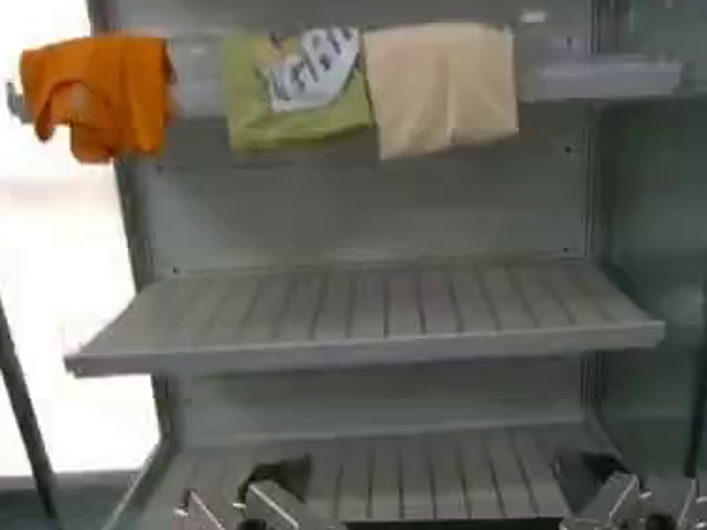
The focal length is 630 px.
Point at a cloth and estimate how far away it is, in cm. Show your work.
Pixel: (94, 79)
Edge pixels: (28, 107), (168, 90)
Size in the image = √((168 - 28)² + (107 - 90)²) = 141 px
Physical size ≈ 18.5 cm
Distance from the camera = focal length · physical size / size in the image = 630 · 18.5 / 141 = 82.7 cm
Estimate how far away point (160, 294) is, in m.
1.168
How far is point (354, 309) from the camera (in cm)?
104.5
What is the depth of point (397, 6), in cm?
113.8
